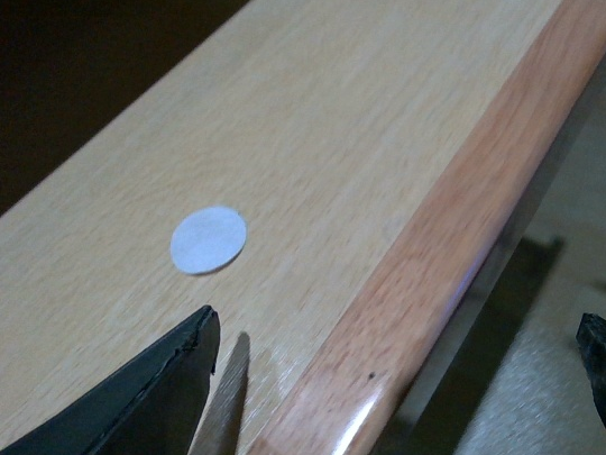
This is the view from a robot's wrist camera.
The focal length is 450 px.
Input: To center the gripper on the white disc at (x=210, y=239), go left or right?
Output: left
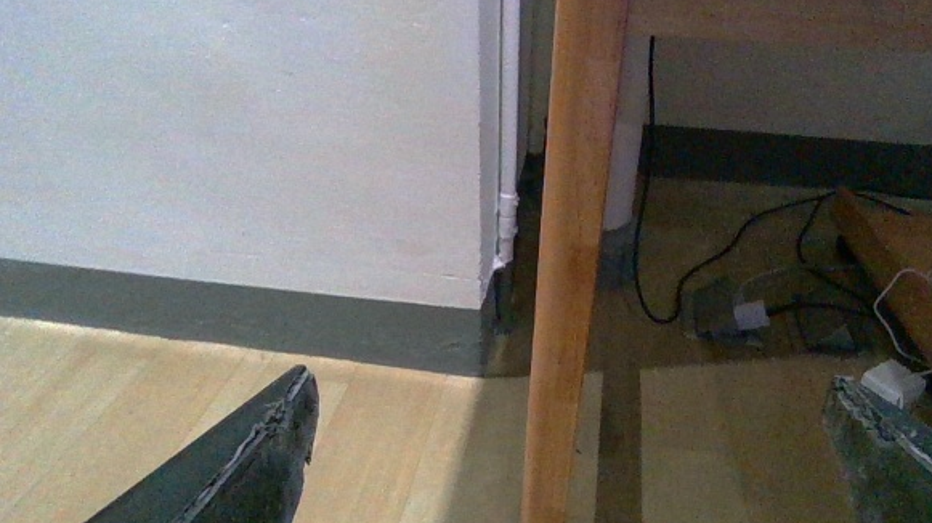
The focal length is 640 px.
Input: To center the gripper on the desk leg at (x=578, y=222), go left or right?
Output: right
